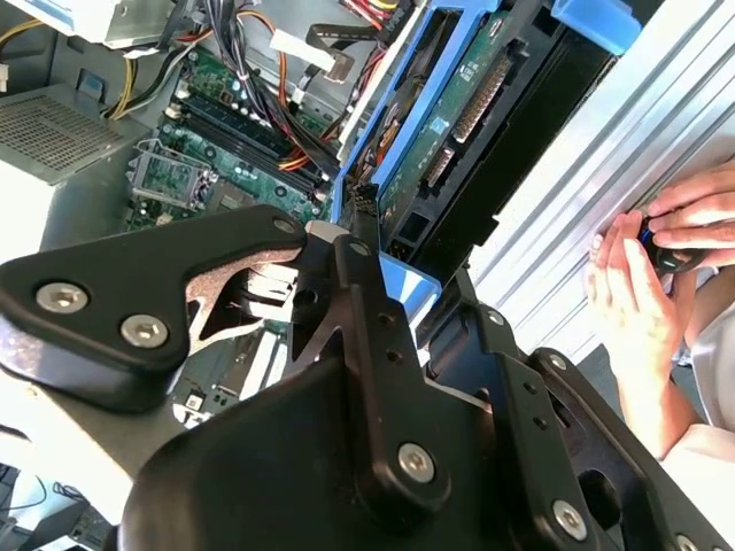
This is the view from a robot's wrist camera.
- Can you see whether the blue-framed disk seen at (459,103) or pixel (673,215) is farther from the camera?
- Pixel (673,215) sits farther back.
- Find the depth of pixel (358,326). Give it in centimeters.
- 8.6 centimeters from the camera.
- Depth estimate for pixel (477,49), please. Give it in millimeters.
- About 125 millimeters.
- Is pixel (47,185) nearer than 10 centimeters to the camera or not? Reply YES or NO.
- NO
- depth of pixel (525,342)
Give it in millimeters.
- Close to 547 millimeters.
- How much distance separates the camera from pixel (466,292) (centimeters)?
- It's about 13.6 centimeters away.
